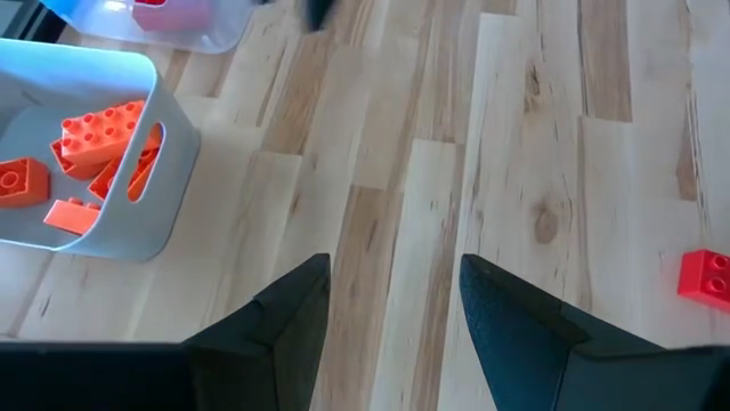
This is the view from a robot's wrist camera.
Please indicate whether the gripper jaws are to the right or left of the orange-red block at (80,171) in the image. right
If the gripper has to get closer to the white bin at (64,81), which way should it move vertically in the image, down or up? up
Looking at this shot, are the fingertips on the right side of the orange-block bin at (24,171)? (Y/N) Y
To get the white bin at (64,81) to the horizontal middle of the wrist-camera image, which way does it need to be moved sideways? right
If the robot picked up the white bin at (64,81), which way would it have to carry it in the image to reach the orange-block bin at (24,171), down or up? down
